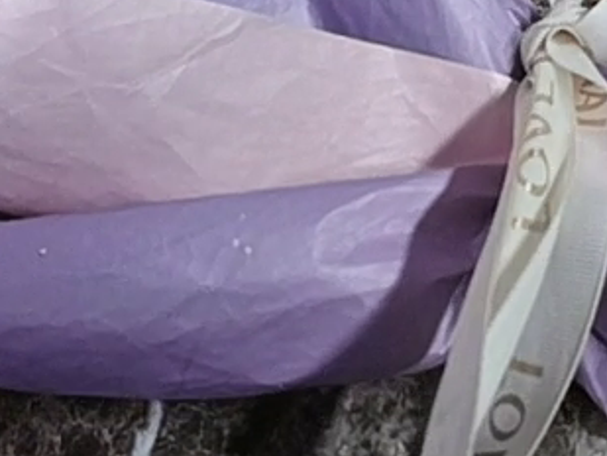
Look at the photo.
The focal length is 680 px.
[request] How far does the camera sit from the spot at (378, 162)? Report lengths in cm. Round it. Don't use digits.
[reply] Thirteen centimetres.
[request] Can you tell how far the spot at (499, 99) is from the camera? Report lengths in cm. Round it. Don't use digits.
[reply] Thirteen centimetres.
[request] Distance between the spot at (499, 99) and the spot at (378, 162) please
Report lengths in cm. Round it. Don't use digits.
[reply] Three centimetres.
